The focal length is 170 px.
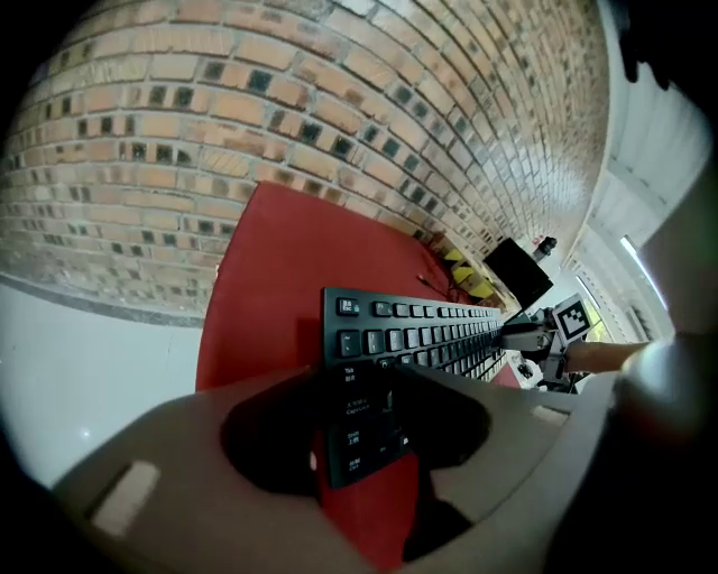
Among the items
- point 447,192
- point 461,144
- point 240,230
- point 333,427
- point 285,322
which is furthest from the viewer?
point 447,192

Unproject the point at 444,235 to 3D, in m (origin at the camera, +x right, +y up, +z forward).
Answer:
(0.346, 0.188, 0.617)

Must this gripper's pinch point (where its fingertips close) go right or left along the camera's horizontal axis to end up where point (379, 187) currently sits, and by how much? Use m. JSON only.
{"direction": "right", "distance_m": 0.054}

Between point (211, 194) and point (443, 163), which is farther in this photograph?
point (443, 163)

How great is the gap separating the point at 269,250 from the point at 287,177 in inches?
10.00

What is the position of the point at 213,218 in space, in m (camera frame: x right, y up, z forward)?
(-0.368, 0.168, 0.343)

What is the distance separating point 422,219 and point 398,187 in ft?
0.566

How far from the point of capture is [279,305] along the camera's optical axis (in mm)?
162

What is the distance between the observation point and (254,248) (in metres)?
0.191

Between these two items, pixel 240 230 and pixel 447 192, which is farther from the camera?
pixel 447 192

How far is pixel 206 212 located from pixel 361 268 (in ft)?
1.365

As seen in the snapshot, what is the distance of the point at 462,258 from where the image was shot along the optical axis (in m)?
0.548

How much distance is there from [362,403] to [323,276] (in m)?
0.164

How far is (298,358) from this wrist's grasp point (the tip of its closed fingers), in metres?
0.067

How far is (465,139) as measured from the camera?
35.6 centimetres

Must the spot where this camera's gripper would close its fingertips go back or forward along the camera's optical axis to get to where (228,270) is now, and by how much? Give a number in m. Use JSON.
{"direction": "forward", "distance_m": 0.043}

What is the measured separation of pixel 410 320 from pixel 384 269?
0.210 metres

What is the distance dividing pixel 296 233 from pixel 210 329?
0.615 ft

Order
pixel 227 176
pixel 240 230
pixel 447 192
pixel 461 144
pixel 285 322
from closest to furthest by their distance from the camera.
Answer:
pixel 285 322 < pixel 240 230 < pixel 227 176 < pixel 461 144 < pixel 447 192

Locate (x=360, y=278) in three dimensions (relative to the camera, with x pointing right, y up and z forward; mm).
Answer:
(5, 8, 264)

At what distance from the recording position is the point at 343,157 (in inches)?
13.63

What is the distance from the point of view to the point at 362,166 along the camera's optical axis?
0.375 m

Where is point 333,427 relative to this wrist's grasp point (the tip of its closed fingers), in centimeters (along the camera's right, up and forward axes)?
(-2.1, -2.7, -3.2)

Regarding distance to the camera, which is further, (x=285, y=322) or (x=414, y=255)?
(x=414, y=255)

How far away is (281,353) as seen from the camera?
5.22 inches

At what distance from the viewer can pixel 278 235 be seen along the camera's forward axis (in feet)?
0.756

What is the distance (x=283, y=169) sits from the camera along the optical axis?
32.6cm
